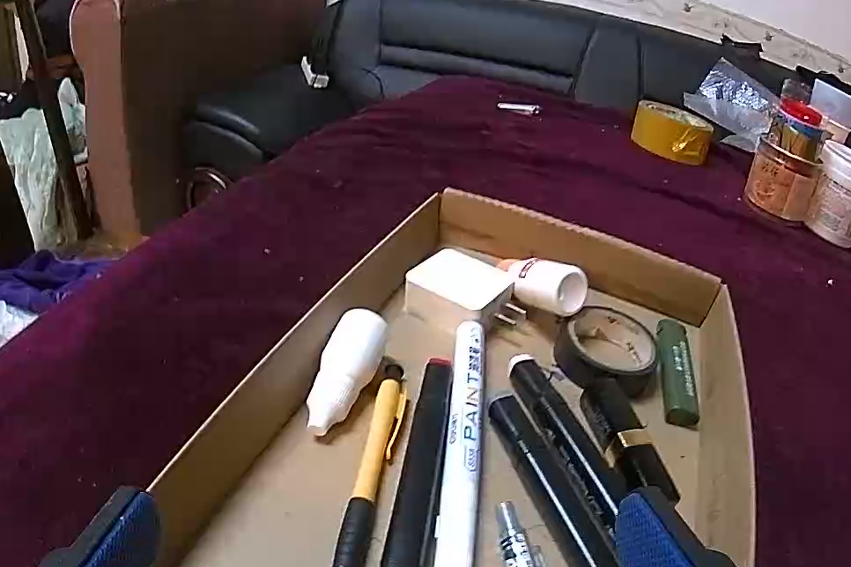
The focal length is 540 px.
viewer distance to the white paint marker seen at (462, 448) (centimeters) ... 21
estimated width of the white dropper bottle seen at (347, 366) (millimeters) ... 24
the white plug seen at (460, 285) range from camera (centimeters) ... 29
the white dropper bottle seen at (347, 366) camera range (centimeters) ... 24
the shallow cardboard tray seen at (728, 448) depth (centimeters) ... 21
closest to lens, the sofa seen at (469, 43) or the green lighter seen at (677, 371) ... green lighter
